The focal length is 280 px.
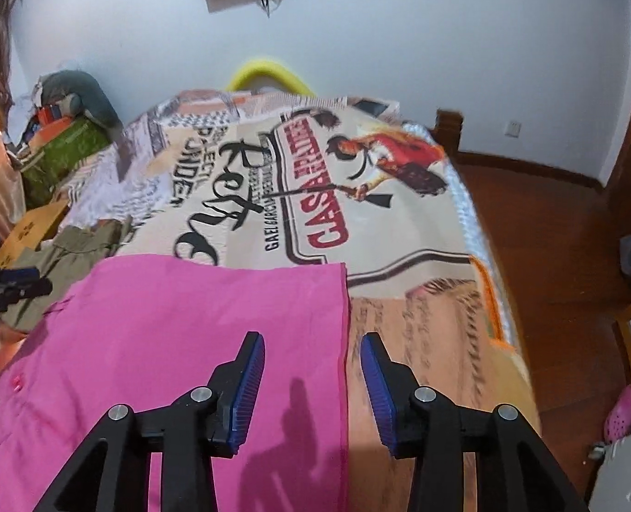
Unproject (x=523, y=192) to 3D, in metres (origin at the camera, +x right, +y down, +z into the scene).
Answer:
(1.066, -0.339, 1.151)

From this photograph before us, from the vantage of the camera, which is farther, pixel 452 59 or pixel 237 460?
pixel 452 59

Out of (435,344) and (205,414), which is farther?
(435,344)

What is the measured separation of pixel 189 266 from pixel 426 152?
12.75 inches

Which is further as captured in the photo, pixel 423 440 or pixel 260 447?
pixel 260 447

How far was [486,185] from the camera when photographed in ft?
3.927

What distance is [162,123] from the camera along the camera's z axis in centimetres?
46.5

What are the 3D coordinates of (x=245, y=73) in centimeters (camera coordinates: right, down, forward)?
(-30.8, -82.5, 105.9)

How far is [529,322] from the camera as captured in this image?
724mm

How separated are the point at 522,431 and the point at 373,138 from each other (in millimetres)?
359

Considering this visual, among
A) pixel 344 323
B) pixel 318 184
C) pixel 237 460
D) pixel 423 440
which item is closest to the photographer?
pixel 423 440

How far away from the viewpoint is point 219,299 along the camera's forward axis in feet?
0.658

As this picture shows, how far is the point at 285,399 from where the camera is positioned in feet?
0.492

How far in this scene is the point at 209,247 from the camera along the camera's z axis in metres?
0.256

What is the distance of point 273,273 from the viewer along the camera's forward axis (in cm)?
22.5

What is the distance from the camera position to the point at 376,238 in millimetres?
244

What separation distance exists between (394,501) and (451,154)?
72.8 centimetres

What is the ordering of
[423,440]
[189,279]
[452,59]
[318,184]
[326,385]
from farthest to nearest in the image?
[452,59]
[318,184]
[189,279]
[326,385]
[423,440]

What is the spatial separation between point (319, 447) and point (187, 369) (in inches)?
3.80

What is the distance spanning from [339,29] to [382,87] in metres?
0.331

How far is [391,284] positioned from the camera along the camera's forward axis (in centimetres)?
21.1

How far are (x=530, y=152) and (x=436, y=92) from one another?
26.62 inches

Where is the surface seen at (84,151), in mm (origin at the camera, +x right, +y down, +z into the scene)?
(-1240, -590, 1083)
